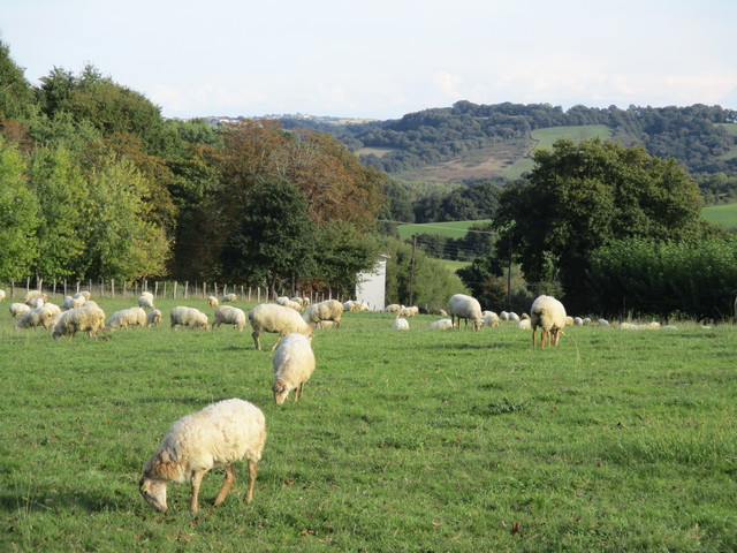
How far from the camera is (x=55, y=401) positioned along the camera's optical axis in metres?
14.9

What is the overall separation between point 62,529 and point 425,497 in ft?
13.0

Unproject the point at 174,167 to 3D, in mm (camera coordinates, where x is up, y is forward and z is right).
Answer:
(10063, 73188, -17944)

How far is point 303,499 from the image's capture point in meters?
9.12

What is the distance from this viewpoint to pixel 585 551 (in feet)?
24.7

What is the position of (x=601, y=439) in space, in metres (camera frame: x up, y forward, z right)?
(-2.30, 11.17, 3.29)

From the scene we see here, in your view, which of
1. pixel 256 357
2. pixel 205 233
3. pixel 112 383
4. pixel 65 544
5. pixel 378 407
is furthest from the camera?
pixel 205 233

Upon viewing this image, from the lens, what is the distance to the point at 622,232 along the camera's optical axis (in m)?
54.0

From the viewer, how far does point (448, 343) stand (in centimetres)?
2219

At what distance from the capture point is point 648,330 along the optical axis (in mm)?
25953

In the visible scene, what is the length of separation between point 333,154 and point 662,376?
60222 mm

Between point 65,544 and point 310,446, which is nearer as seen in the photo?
point 65,544

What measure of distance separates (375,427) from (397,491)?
3052 mm

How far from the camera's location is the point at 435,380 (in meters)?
16.3

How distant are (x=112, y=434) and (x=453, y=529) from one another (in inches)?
244

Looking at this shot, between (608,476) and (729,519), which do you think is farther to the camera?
(608,476)

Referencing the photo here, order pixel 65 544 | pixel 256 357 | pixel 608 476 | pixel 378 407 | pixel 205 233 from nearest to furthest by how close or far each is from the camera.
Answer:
1. pixel 65 544
2. pixel 608 476
3. pixel 378 407
4. pixel 256 357
5. pixel 205 233

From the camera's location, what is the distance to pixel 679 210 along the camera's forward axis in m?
54.9

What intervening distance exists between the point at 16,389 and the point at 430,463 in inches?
386

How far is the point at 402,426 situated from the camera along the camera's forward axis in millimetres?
12422

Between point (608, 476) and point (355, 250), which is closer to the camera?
point (608, 476)

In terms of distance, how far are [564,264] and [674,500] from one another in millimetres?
49098

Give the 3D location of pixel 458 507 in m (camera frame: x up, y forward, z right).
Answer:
(-2.54, 8.72, 1.00)
